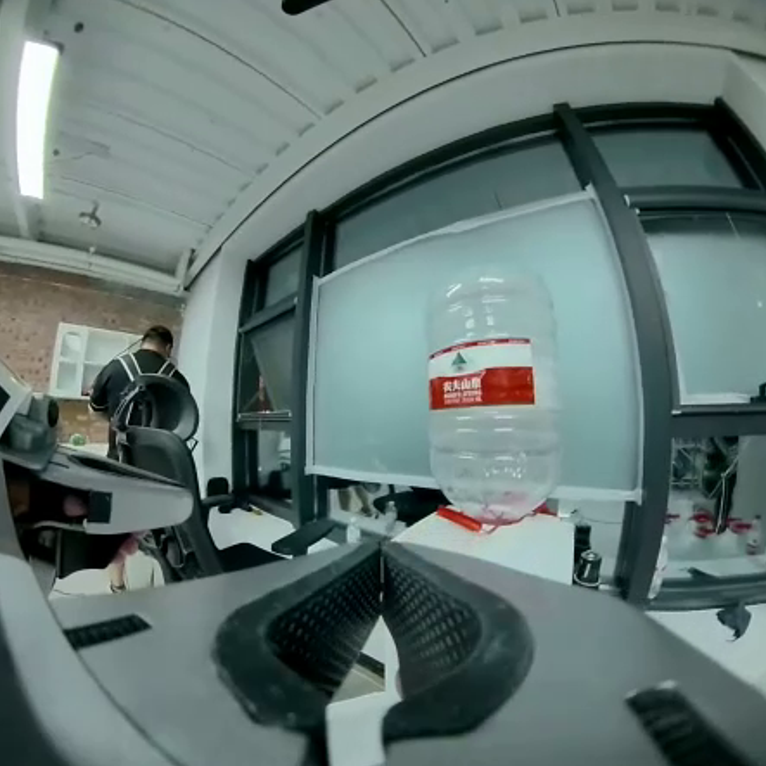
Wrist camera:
[request] Locate a bottle and estimate the distance from the camera (centimetres).
[reply] 488,412, 35.9 cm
